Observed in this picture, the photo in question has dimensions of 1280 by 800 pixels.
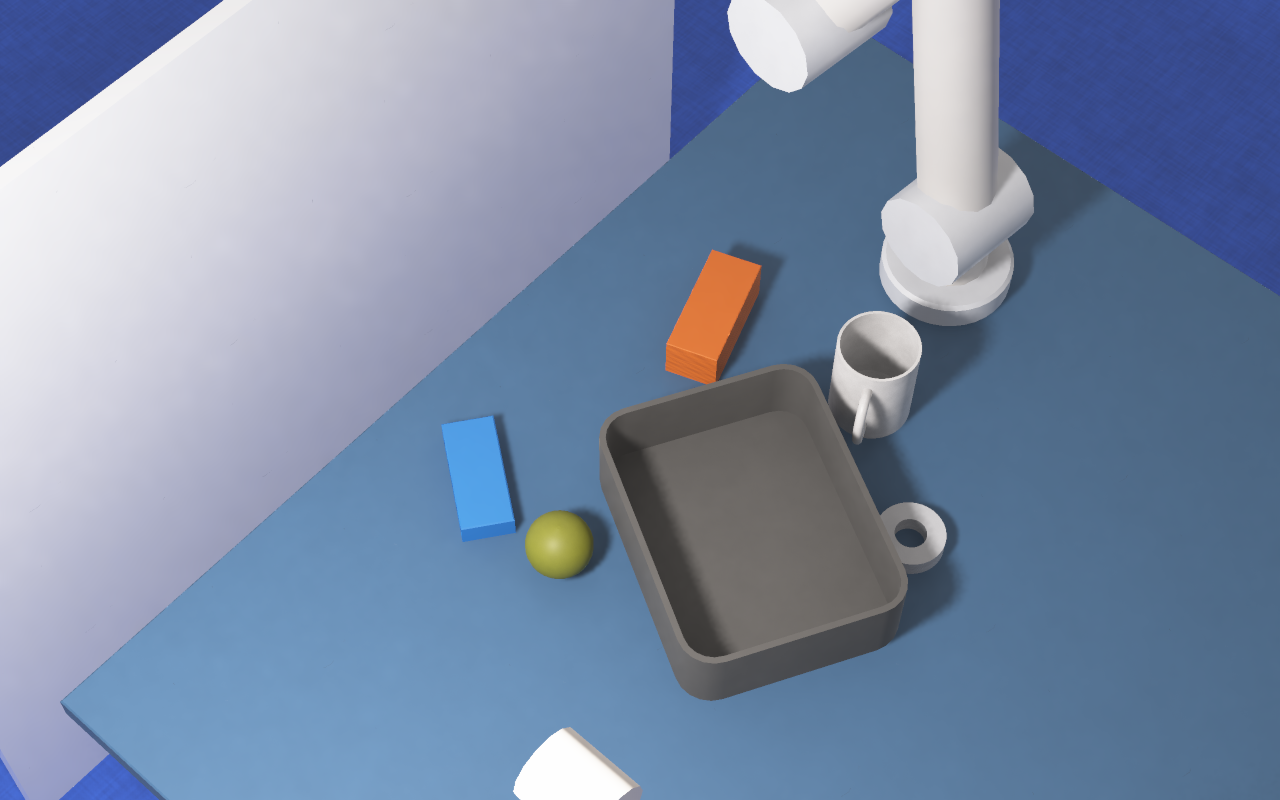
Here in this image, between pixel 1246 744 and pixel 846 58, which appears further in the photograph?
pixel 846 58

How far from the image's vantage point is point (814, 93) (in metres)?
2.454

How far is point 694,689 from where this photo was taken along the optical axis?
203.4 centimetres

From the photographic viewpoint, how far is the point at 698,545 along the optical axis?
6.995ft

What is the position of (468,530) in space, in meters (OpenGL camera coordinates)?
(-0.168, -0.128, -2.117)

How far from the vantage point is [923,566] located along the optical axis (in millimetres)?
2111

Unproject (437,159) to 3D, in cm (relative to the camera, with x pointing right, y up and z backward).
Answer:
(-23.5, 27.9, -251.7)

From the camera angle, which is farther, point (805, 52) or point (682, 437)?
point (682, 437)

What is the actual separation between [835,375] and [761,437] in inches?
4.02

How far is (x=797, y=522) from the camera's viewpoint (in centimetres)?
214.7

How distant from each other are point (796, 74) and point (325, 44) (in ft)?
1.647

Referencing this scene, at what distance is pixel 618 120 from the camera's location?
9.266 ft

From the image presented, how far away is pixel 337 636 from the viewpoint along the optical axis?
6.819 feet

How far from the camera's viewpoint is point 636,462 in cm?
218.3

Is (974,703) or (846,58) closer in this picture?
(974,703)

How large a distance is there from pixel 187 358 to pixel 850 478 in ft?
2.447

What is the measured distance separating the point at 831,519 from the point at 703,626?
0.175 metres
